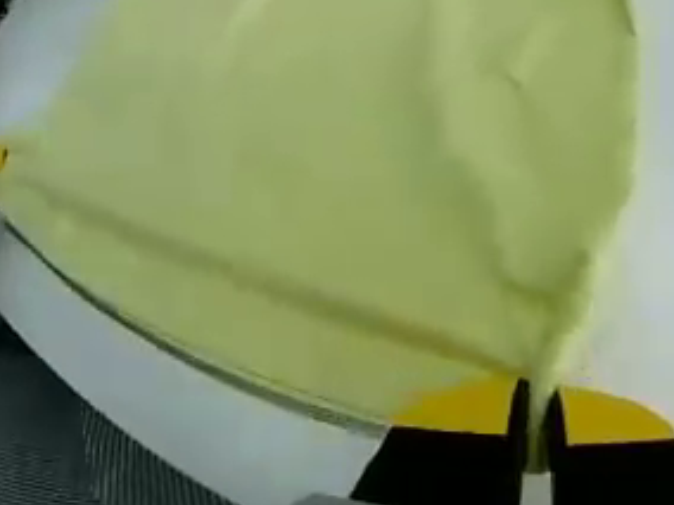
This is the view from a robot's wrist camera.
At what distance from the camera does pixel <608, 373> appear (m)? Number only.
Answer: 0.125
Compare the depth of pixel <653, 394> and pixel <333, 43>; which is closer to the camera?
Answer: pixel <653, 394>
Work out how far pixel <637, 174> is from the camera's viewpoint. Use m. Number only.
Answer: 0.138
